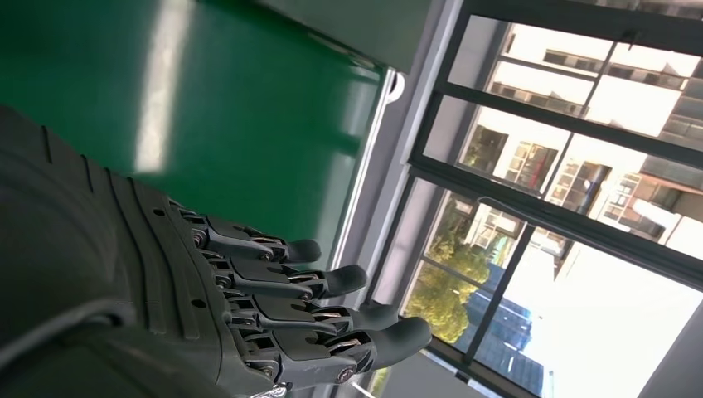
the point at <182, 22> depth (from camera) = 0.382m
closest to lens, the point at <337, 31> or the point at <64, 99> = The point at <64, 99>
the point at <264, 114> distance from viewpoint = 0.527m
the point at <452, 180> → the point at <337, 31> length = 2.296m
distance the point at <182, 22> to the point at <523, 180> = 2.531m
depth to the point at <523, 180> = 2.497m
shallower of the point at <452, 180> and the point at <273, 66> = The point at <273, 66>
